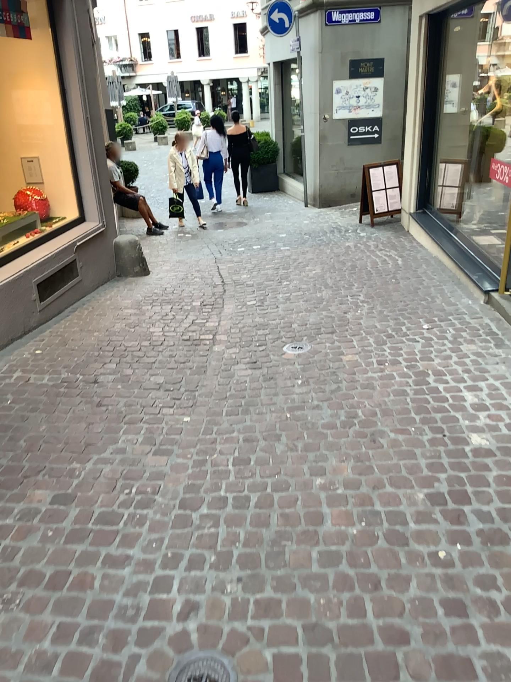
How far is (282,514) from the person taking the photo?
234 cm

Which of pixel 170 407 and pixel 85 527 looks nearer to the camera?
pixel 85 527

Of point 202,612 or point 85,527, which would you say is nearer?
point 202,612

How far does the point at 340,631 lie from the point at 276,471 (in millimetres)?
918

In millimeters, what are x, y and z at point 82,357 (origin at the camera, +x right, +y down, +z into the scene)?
(-1231, 168, 4051)

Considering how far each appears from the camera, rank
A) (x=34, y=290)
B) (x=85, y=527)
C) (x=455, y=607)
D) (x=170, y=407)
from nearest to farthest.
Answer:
(x=455, y=607)
(x=85, y=527)
(x=170, y=407)
(x=34, y=290)

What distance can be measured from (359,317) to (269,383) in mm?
1331

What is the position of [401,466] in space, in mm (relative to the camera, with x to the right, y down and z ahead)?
(679, 610, 2604)

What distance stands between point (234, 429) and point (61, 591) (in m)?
1.26

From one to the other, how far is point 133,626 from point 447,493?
53.4 inches

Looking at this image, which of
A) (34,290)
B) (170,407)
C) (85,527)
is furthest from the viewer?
(34,290)

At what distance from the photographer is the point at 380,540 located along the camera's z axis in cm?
215

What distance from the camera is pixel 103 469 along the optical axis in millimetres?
2729

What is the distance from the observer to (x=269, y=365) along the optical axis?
12.5 ft

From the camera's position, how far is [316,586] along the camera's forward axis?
196cm

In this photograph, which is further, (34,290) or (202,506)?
(34,290)

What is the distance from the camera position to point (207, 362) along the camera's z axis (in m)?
3.93

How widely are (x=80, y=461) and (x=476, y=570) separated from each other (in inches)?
72.5

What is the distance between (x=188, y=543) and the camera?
2217 millimetres

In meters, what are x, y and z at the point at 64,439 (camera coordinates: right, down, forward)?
(-1.01, 0.56, 2.99)

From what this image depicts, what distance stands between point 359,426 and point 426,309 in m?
1.95

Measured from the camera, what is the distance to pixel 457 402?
313 cm

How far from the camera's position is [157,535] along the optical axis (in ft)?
7.46
